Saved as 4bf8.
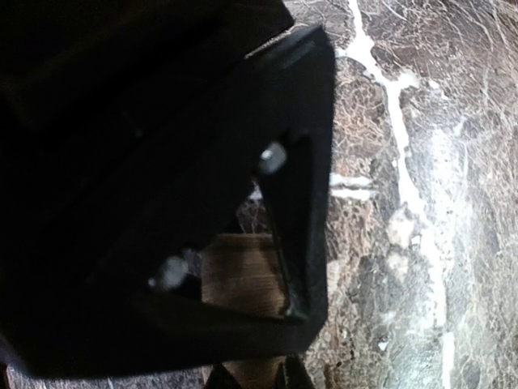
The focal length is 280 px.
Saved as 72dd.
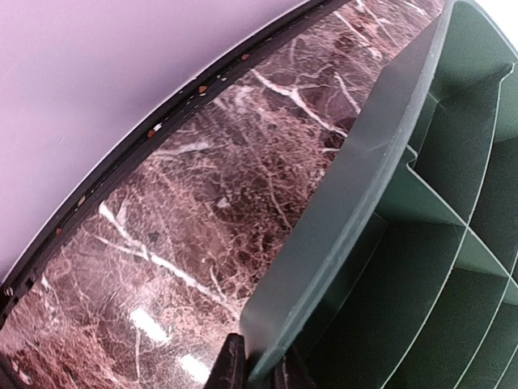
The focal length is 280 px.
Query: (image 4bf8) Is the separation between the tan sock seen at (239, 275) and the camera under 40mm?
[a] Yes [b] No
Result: [b] No
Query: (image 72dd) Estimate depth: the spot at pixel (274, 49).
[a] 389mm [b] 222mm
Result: [b] 222mm
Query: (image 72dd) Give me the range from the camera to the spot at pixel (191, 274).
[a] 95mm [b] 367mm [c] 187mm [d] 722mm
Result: [c] 187mm
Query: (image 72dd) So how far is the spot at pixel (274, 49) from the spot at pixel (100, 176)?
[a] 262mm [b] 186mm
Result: [b] 186mm
